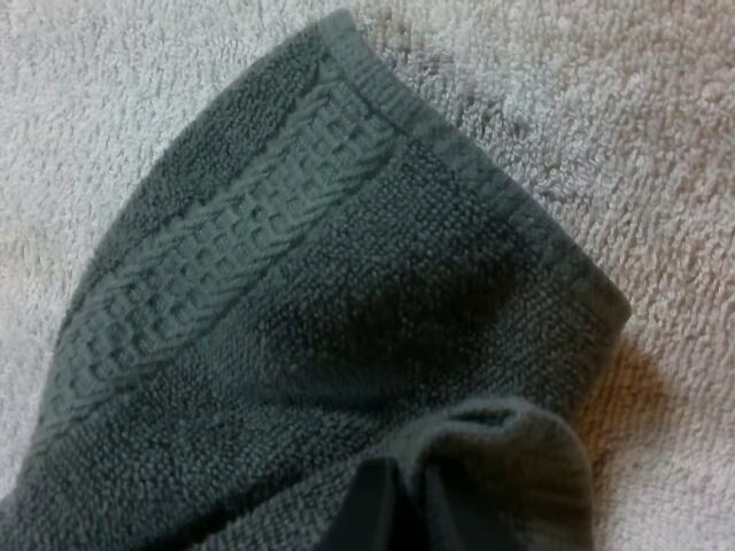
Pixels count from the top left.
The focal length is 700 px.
### How far does point (718, 462) lie from the point of view of this shot? Round it. Say it as you would aloud.
eighteen centimetres

### Quick one: depth of point (634, 263)? Round it. Say it as you would aloud.
eighteen centimetres

### Estimate the camera's range to point (482, 191). Round it. Say it as you would aloud.
fourteen centimetres

### Can you tell how far point (673, 495) is from the camera? Round it. Say it as you would aloud.
eighteen centimetres

### Give me the range from the camera to point (170, 380). Round it. Say it as you would aloud.
fourteen centimetres

### From this vantage point, how far off is point (667, 355)? Round it. Say it as you would aloud.
eighteen centimetres

